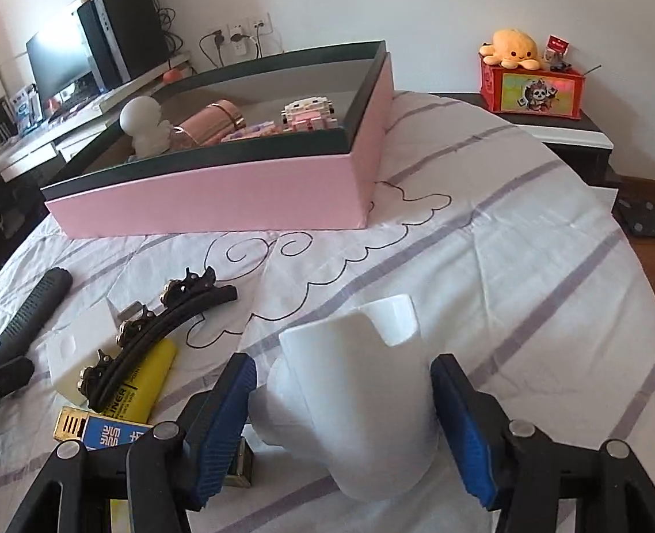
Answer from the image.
depth reading for the spot at pixel (404, 186) ... 20.9 cm
farther target (the spot at pixel (96, 422), the pink box at (209, 200)) ... the pink box at (209, 200)
Distance (the white plug adapter at (84, 341), the spot at pixel (537, 84)) ... 118.9 cm
depth gap the white plug adapter at (84, 341) vs the spot at pixel (305, 363) ... 6.1 cm
